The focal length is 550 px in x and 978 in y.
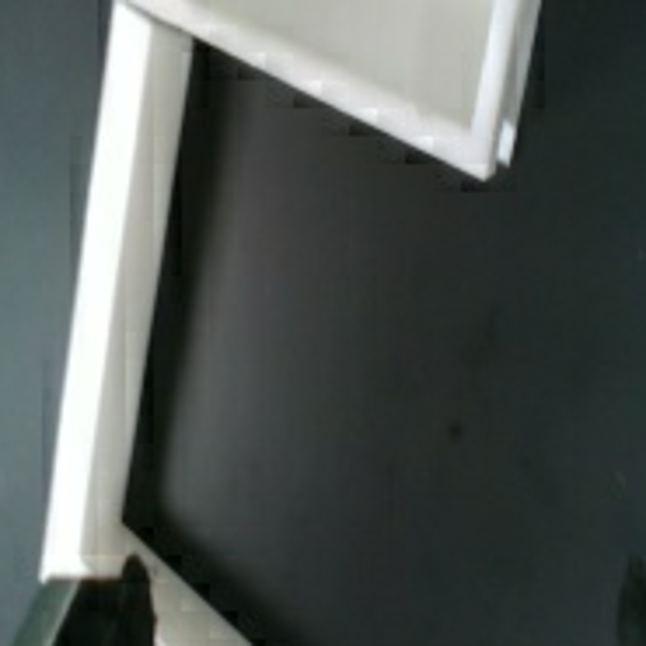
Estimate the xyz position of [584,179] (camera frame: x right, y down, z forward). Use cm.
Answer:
(10.1, -3.1, 20.8)

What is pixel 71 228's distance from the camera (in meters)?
0.298

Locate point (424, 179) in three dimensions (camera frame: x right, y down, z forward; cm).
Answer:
(4.3, -3.4, 23.0)

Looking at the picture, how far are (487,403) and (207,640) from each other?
0.504 ft

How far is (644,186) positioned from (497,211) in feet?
0.174

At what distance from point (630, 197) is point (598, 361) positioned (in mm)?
37

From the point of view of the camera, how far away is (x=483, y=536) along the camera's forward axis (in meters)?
0.235

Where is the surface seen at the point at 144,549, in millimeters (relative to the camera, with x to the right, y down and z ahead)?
(-94, 68, 299)

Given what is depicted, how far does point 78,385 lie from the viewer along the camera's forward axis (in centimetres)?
27.3

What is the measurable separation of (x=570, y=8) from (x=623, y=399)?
8.7cm

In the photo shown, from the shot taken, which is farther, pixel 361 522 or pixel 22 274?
pixel 22 274

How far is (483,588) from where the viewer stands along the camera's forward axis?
0.777 feet

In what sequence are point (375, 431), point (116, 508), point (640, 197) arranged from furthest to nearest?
1. point (116, 508)
2. point (375, 431)
3. point (640, 197)

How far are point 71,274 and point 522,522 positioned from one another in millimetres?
236

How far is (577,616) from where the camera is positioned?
22.4cm

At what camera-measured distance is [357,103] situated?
120 millimetres

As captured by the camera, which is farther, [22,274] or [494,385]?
[22,274]

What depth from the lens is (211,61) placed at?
0.857 feet

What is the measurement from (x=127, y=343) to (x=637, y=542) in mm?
234

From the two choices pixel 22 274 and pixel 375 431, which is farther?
pixel 22 274

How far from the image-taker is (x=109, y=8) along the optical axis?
0.278m

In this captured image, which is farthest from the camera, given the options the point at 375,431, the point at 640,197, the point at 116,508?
the point at 116,508

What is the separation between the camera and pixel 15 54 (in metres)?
0.300
